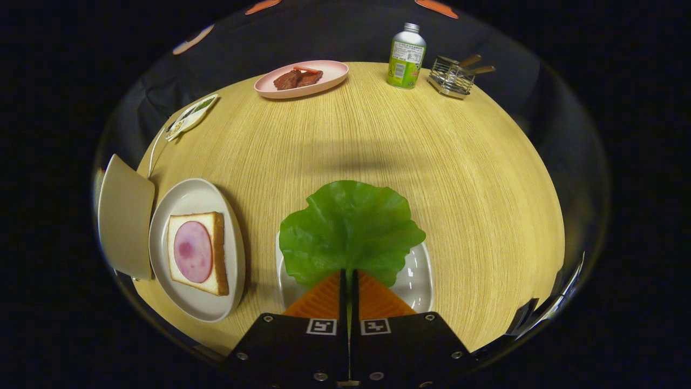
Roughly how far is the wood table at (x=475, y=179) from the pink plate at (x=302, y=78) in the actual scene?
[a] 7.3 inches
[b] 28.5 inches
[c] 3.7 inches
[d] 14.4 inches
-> d
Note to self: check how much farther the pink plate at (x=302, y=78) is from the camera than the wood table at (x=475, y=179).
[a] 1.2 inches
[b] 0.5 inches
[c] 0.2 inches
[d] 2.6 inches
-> d
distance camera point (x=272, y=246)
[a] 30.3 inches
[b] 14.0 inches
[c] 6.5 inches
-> c
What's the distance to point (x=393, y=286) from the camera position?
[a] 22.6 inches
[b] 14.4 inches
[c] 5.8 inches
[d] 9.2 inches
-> c
